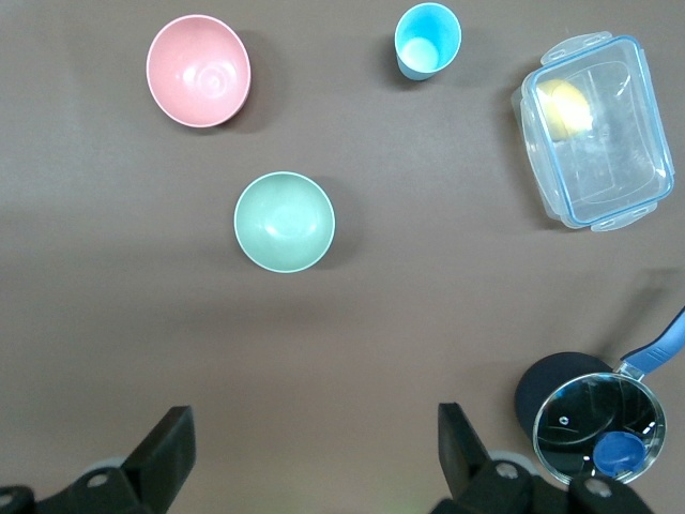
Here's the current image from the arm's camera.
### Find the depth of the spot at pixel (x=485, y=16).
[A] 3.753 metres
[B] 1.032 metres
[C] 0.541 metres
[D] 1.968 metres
C

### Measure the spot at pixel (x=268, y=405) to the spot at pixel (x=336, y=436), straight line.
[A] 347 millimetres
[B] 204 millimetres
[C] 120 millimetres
C

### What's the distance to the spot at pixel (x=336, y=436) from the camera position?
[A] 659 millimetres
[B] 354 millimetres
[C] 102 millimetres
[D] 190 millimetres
A

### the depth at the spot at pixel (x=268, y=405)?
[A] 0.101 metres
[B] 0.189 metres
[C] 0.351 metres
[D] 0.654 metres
D

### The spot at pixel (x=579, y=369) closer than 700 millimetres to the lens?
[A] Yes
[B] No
A

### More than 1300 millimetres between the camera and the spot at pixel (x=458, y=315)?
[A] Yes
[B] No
B

